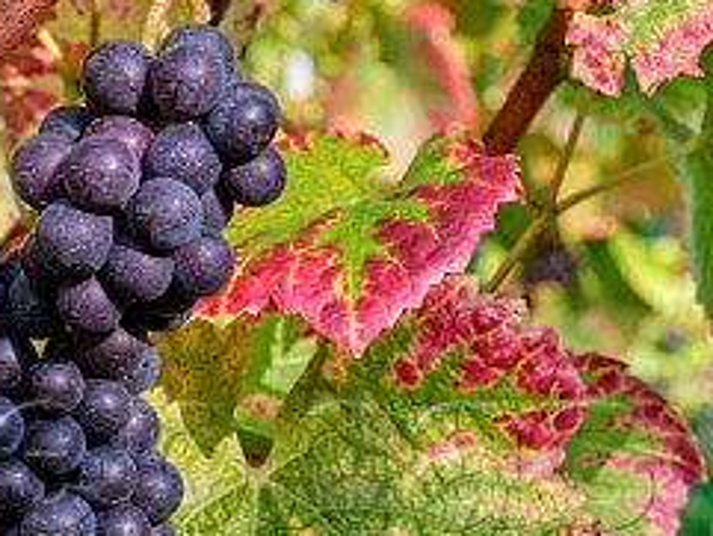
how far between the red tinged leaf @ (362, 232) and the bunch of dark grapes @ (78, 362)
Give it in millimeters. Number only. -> 80
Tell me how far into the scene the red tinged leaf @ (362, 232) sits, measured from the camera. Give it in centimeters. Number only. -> 67.7
